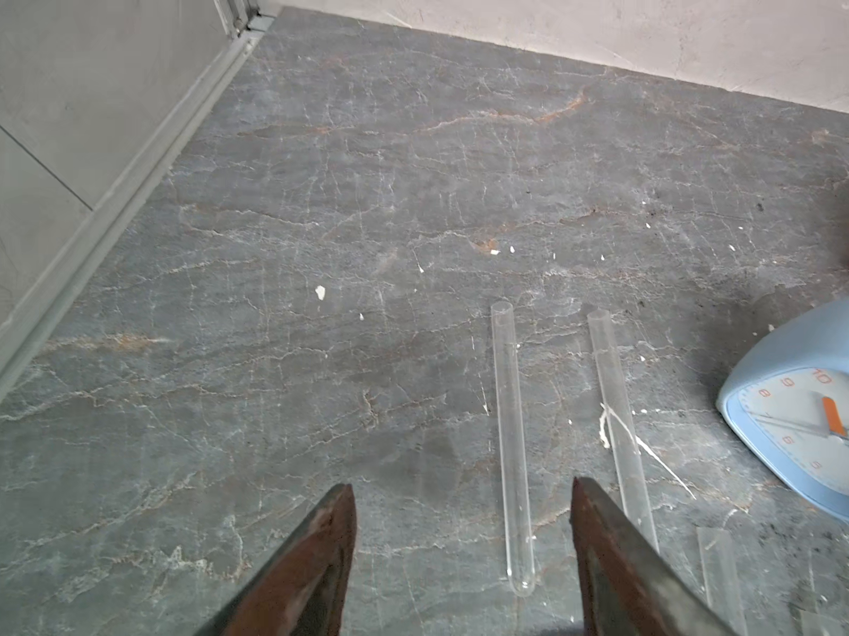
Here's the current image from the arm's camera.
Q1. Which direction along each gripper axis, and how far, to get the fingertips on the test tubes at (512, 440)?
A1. right by 1.1 inches; down by 3.0 inches; forward by 3.7 inches

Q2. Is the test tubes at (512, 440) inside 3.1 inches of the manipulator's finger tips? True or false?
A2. false

